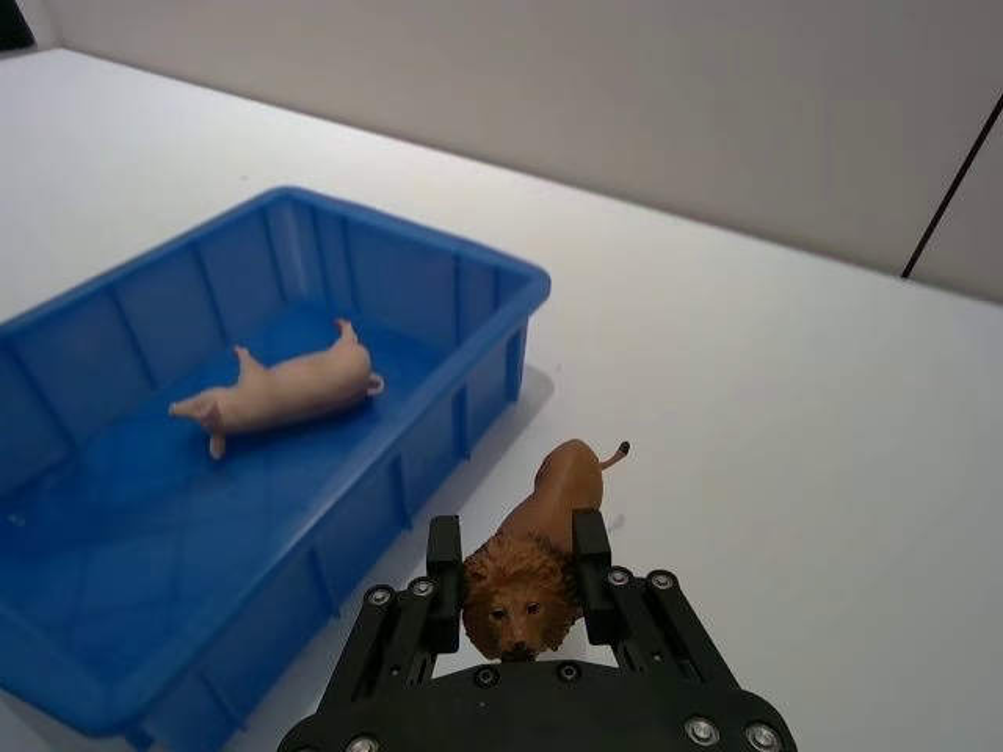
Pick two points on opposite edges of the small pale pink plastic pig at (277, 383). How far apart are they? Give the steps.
Real size: about 8.4 cm
Edge pixels: (189, 418), (366, 349)
Size in pixels = sqrt((366 - 189)^2 + (418 - 349)^2) = 190 px
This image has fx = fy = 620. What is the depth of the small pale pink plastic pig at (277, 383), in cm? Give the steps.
Distance = focal length * real size / size in pixels = 620 * 8.4 / 190 = 27.4 cm
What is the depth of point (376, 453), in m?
0.204
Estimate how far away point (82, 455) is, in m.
0.279
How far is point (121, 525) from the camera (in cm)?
25.6
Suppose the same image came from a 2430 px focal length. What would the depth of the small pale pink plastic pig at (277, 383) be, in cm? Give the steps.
Distance = focal length * real size / size in pixels = 2430 * 8.4 / 190 = 107.4 cm
